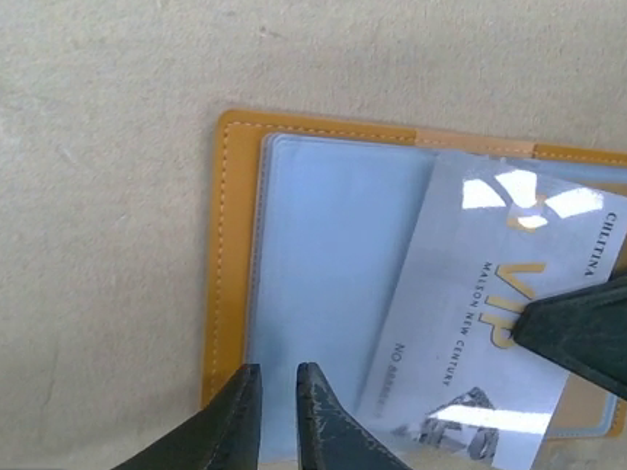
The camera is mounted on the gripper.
Hey, which is nearer the camera, the spot at (569, 134) or the spot at (202, 428)?
Answer:
the spot at (202, 428)
Please compute the straight-line distance between the spot at (569, 134) and the spot at (21, 441).
Answer:
roughly 19.3 cm
The spot at (486, 122) or the spot at (22, 235), which one's closer?
Answer:
the spot at (22, 235)
